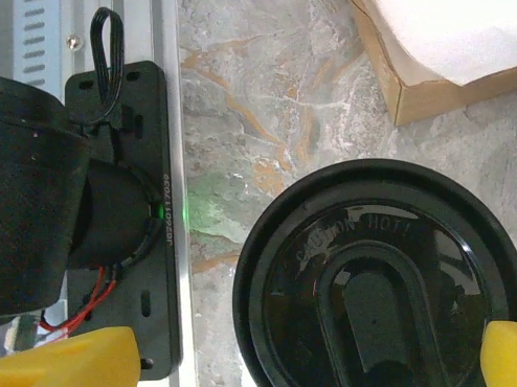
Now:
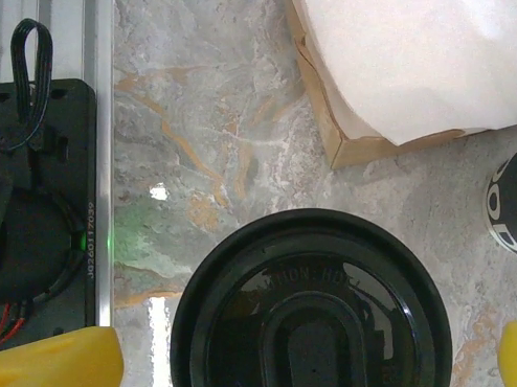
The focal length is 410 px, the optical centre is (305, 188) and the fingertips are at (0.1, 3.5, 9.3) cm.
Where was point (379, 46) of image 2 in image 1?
out of view
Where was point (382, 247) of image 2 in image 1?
[440, 192]
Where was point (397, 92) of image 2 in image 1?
[460, 32]
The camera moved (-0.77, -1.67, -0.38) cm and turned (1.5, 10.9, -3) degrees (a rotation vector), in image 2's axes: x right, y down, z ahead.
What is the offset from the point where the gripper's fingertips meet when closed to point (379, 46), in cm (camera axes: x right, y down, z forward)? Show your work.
Same point in image 1: out of view, so can't triangulate
Depth: about 22.1 cm
Right of the camera = (x - centre x) * depth / focal length = (379 - 305) * 22.1 / 410 = 4.0 cm
Down from the camera = (y - centre y) * depth / focal length = (46 - 188) * 22.1 / 410 = -7.7 cm
Offset = (right, down, depth) - fingertips = (4.0, -7.7, 22.1) - (0.1, 3.5, 9.3) = (3.9, -11.2, 12.8) cm
Would closing now pinch that exact spot? no
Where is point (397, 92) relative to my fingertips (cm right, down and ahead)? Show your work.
Same point in image 1: (460, 32)
Lens distortion: small
With the camera's turn undone = (460, 32) rotated by (-1.5, -10.9, 3) degrees = (382, 58)
Parallax in y = 58 - 92 = -34 px
Pixels from centre = 58 - 188 = -130 px
Depth = (focal length * move down - pixels from centre * move ahead) / parallax = (410 * (-1.67) - (-130) * (-0.38)) / (-34) = (-684.7 - 49.4) / (-34) = -734.1 / (-34) = 21.6 cm
Right of the camera = (x - centre x) * depth / focal length = (397 - 305) * 21.6 / 410 = 4.8 cm
Down from the camera = (y - centre y) * depth / focal length = (92 - 188) * 21.6 / 410 = -5.1 cm
Offset = (right, down, depth) - fingertips = (4.8, -5.1, 21.6) - (0.1, 3.5, 9.3) = (4.7, -8.6, 12.3) cm
Would closing now pinch that exact spot? no
